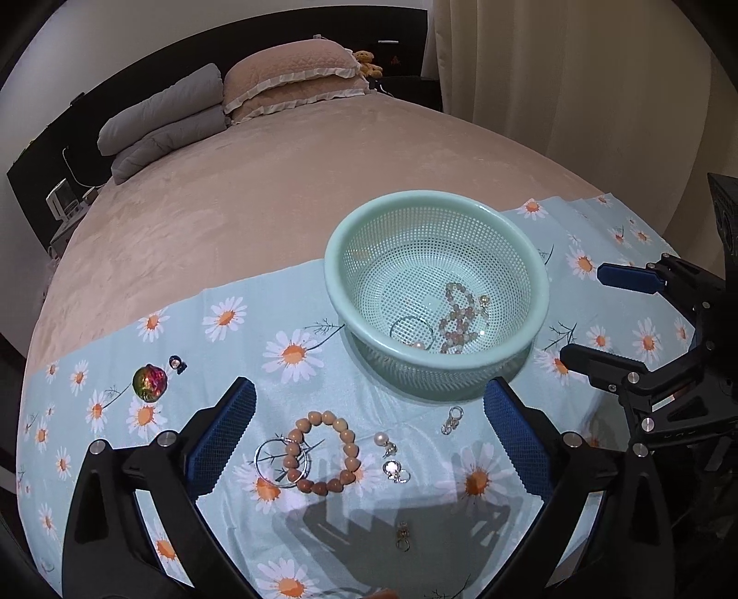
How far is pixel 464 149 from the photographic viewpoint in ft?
1.92

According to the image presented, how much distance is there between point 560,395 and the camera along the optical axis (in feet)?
0.72

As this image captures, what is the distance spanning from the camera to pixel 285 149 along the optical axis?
2.114ft

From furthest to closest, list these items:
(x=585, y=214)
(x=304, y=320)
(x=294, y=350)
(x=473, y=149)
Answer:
1. (x=473, y=149)
2. (x=585, y=214)
3. (x=304, y=320)
4. (x=294, y=350)

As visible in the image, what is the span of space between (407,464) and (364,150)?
2.009 feet

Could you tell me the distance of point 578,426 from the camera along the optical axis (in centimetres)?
20.1

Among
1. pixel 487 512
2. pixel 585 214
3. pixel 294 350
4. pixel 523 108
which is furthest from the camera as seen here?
pixel 523 108

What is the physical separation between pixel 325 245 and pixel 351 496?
30.2cm

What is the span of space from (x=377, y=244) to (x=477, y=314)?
5.45 inches

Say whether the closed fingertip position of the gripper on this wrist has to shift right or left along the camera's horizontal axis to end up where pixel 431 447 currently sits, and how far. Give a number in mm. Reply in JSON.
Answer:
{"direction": "right", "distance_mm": 54}

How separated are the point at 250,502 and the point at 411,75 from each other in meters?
2.14

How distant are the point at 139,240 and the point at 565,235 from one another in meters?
0.80

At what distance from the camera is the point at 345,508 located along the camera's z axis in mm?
182

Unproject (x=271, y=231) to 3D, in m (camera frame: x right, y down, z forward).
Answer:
(-0.145, -0.104, 0.406)

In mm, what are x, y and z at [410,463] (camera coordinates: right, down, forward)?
(35, 135, 204)

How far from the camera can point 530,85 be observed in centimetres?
84.4

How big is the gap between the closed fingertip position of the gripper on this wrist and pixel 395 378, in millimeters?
138

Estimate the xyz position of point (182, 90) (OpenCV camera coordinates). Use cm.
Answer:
(-79.0, -89.4, 76.3)

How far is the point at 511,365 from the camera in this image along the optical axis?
0.836 ft

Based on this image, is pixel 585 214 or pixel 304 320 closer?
pixel 304 320

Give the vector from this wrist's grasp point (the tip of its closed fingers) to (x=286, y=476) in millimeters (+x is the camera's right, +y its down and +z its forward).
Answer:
(-67, 112, 65)

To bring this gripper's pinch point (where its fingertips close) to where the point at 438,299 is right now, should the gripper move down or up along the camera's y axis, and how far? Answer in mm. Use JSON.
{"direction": "up", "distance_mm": 35}

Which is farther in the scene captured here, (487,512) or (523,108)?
(523,108)

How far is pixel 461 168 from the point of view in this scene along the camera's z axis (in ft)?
1.68

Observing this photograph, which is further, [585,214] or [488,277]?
[585,214]

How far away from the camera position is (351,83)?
3.500ft

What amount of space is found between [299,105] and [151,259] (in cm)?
107.4
